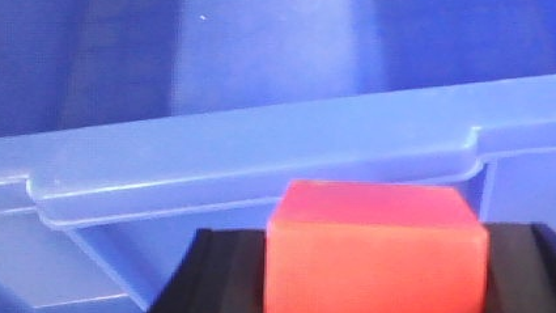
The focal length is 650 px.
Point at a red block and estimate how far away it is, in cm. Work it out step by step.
Position in the image: (377, 266)
Endpoints: (264, 306), (482, 306)
Size in pixels = 482 − 264 = 218 px
Actual size ≈ 3.1 cm
Distance from the camera = focal length × actual size / size in pixels = 650 × 3.1 / 218 = 9.2 cm
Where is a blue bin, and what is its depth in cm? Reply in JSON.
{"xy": [520, 4], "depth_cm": 44.7}
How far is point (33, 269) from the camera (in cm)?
25.0
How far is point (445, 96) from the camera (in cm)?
18.6
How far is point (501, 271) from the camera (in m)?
0.098
